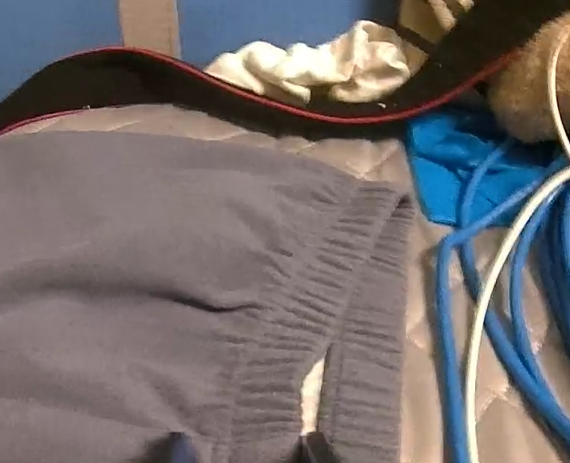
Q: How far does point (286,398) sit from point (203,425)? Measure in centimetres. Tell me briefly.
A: distance from point (203,425) to point (286,398) is roughly 2.6 cm
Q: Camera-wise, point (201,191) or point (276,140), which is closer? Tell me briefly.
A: In the depth comparison of point (201,191) and point (276,140), the closer one is point (201,191).
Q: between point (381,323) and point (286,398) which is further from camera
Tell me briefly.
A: Comparing point (286,398) and point (381,323), the more distant object is point (381,323).
